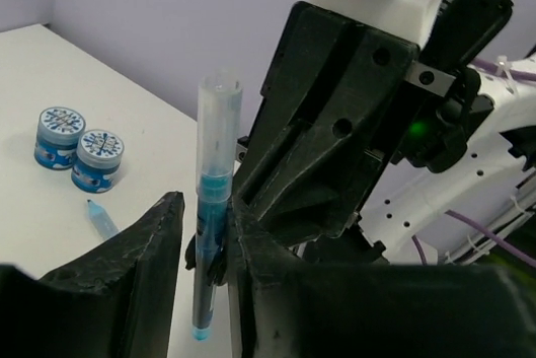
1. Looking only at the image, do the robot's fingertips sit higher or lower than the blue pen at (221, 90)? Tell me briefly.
In the image, the robot's fingertips appear lower than the blue pen at (221, 90).
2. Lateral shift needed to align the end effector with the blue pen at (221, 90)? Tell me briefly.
Looks like 0.7 centimeters to the right.
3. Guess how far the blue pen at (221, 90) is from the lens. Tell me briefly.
I'd say 10.3 centimeters.
